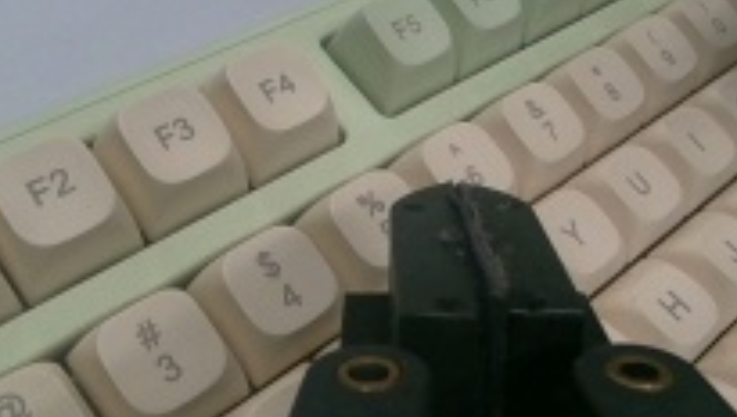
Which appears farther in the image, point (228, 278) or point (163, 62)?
point (163, 62)

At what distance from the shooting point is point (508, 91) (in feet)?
0.47

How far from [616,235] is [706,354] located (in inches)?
0.94

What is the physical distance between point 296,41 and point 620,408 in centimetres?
9.2

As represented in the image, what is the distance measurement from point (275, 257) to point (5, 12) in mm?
103

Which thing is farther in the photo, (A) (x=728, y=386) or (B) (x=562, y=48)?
(B) (x=562, y=48)

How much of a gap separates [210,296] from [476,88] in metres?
0.07

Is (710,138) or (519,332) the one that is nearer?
(519,332)

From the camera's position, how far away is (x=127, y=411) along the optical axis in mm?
92

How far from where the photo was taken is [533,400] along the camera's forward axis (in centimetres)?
7.5

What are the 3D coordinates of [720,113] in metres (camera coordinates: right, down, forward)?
(0.069, -0.018, 0.152)

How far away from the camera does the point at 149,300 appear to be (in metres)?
0.10

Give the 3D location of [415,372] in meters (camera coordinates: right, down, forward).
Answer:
(0.004, 0.015, 0.069)

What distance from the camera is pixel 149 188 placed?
10.8cm

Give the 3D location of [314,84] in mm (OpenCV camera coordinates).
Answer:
(-8, -19, 124)

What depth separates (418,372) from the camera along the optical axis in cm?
6.9

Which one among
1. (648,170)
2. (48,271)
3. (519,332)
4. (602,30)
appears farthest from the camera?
(602,30)

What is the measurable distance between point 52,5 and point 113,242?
9.0cm

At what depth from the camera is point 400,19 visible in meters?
0.14

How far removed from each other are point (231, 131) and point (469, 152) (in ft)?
0.12

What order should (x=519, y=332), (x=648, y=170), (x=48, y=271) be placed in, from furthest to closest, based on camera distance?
(x=648, y=170), (x=48, y=271), (x=519, y=332)

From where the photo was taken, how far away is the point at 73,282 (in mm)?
104

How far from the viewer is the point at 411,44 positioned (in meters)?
0.13
